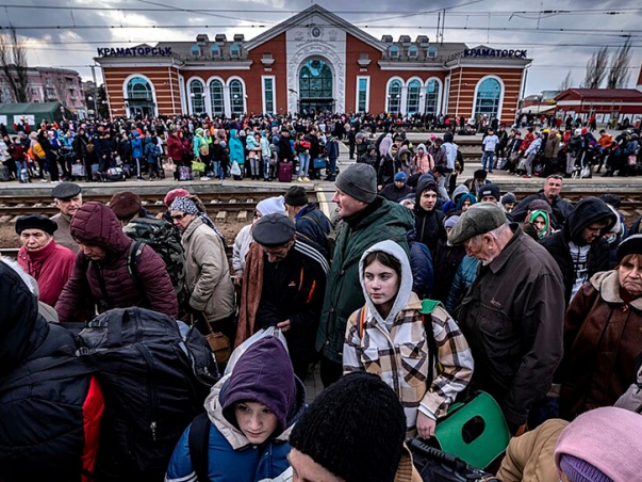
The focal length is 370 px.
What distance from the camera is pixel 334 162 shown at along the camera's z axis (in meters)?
13.9

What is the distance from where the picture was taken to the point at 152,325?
6.48 feet

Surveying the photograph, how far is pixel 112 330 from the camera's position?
1.84 m

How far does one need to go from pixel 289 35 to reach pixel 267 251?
40.9 m

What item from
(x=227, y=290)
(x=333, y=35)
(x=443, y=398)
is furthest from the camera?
(x=333, y=35)

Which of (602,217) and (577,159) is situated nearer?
(602,217)

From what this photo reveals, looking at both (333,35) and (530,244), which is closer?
(530,244)

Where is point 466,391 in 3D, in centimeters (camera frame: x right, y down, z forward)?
(97, 100, 245)

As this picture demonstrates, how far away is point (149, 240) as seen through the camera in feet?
10.8

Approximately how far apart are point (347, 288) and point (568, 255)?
2.17 meters

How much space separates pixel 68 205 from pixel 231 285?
7.29 feet

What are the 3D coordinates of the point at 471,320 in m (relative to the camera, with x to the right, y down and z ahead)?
(1.06, 0.56, 2.61)

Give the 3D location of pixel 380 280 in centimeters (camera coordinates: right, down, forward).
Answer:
(37, 25, 230)

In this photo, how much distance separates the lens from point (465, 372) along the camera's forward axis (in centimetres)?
232

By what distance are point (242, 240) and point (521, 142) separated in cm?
1517

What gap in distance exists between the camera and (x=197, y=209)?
392cm

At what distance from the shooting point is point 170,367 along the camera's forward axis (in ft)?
6.08

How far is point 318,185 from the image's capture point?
41.6 feet

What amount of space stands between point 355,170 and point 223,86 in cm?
4074

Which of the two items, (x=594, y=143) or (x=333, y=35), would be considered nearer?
(x=594, y=143)

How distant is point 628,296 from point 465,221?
1.18m

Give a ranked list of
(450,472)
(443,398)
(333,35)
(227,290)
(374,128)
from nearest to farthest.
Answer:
(450,472) → (443,398) → (227,290) → (374,128) → (333,35)

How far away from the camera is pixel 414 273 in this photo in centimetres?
370
